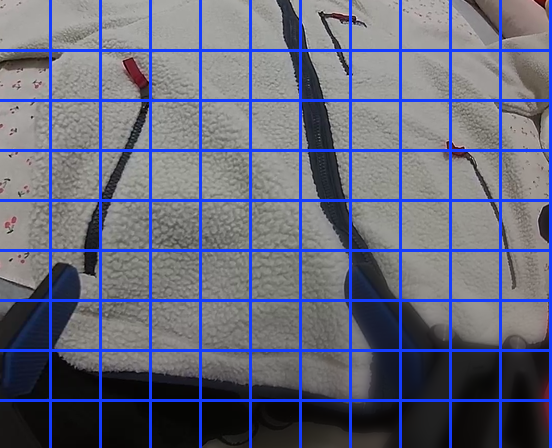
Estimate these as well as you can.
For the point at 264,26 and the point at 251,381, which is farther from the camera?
The point at 264,26 is the farther one.
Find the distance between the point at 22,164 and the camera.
Depth: 23.2 cm.
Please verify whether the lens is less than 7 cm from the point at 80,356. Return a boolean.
False
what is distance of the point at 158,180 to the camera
It's about 20.3 cm away.
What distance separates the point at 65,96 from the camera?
Around 18.1 cm.
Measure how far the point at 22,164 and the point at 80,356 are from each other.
The distance is about 19.9 cm.
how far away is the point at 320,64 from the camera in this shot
34.2 cm or so.
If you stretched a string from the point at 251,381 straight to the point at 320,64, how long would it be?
Roughly 33.6 cm.
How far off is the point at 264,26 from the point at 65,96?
~27.5 cm
